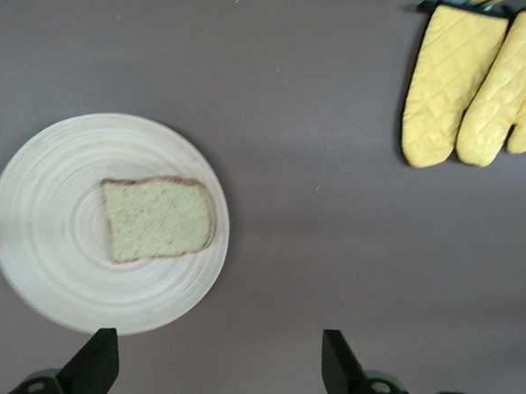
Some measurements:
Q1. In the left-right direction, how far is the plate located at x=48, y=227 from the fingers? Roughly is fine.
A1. left by 25 centimetres

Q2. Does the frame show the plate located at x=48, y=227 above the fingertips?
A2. yes

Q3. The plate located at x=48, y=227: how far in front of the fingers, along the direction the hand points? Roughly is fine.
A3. approx. 31 centimetres

